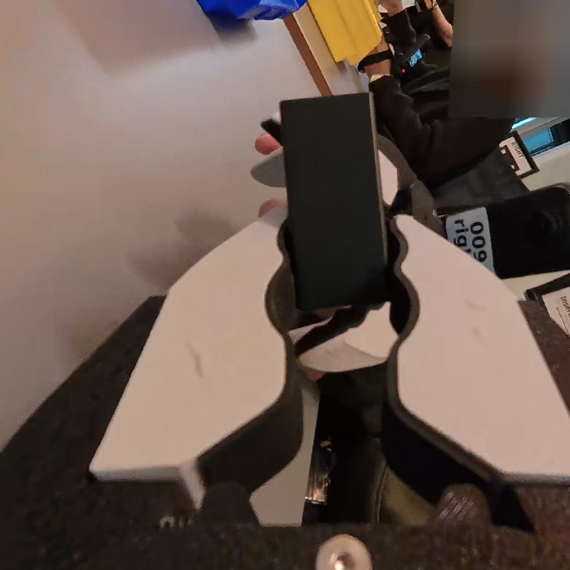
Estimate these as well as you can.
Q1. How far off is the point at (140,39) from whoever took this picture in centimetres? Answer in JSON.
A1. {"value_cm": 31}

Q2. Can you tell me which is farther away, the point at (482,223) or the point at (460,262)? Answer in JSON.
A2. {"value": "point at (482,223)"}

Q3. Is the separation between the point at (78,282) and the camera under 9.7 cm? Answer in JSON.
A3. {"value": false}

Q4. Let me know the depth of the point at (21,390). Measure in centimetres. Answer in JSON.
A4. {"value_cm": 17}

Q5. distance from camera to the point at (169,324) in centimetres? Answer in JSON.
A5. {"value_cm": 9}

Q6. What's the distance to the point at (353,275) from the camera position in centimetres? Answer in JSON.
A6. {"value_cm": 11}

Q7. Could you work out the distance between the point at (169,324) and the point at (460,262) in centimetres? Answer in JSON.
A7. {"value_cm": 6}

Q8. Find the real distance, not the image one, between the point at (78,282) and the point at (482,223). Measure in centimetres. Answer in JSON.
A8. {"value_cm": 21}

